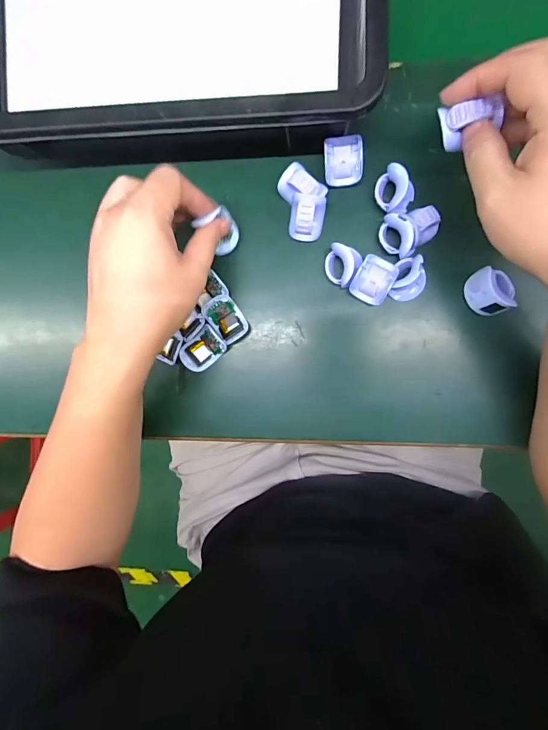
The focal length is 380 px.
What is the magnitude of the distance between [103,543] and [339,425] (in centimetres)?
52.1

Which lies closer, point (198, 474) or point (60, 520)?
point (60, 520)

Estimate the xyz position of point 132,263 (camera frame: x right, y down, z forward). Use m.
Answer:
(-0.092, -0.066, 0.246)

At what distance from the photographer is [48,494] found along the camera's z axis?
0.297m

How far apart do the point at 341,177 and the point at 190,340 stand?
19.7 centimetres

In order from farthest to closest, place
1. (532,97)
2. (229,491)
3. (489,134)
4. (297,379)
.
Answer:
1. (297,379)
2. (229,491)
3. (489,134)
4. (532,97)

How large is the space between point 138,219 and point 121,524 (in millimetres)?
262

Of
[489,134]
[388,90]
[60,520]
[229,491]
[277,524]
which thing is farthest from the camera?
[229,491]

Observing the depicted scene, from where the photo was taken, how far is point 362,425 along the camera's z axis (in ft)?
2.432

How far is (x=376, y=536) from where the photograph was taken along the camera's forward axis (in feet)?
1.405

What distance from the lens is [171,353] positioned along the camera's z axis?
1.172ft

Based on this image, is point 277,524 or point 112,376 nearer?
point 112,376

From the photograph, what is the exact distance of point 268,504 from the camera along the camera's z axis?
1.536 feet

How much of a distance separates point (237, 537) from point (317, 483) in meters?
0.115

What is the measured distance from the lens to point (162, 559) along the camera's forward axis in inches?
47.53

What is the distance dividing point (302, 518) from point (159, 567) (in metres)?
0.960

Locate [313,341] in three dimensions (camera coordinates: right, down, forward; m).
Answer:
(0.079, -0.048, 0.765)

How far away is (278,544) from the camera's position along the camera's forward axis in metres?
0.452

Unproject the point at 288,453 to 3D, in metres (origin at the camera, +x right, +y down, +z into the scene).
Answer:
(0.020, 0.120, 0.517)

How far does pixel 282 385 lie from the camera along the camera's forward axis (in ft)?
2.633

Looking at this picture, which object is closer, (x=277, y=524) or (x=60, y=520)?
(x=60, y=520)

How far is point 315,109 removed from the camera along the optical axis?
0.889 ft

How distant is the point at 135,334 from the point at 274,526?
1.023 ft
